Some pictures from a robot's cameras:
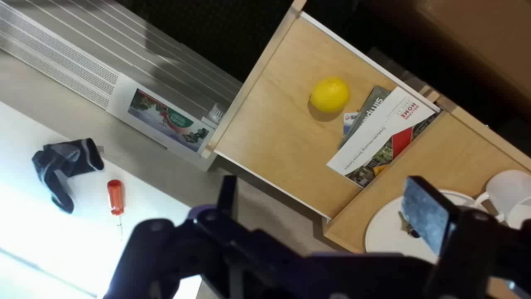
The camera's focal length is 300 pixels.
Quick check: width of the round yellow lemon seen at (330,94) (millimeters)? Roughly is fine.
70 millimetres

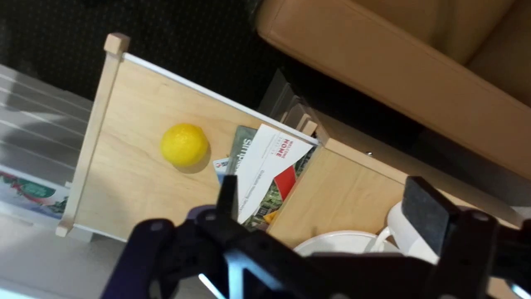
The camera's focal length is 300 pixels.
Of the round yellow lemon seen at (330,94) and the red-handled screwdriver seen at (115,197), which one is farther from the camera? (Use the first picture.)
the red-handled screwdriver

